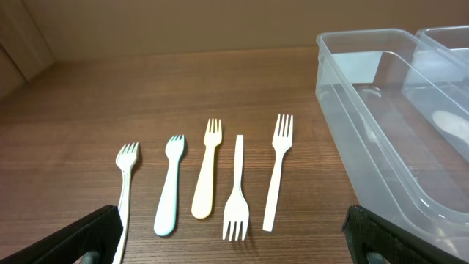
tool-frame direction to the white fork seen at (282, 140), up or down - Down.
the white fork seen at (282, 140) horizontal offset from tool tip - Right: 68 mm.
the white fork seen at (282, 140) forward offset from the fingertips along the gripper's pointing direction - 226 mm.
